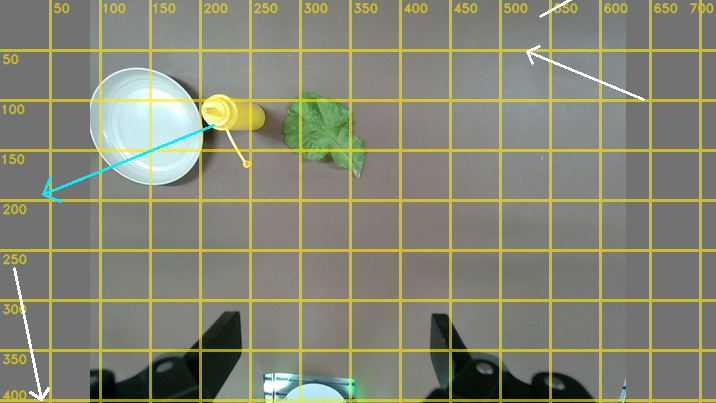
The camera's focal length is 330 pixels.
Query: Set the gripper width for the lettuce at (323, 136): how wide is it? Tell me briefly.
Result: Around 14.6 cm across.
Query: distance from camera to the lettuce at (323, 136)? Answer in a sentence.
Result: It's 56.6 cm away.
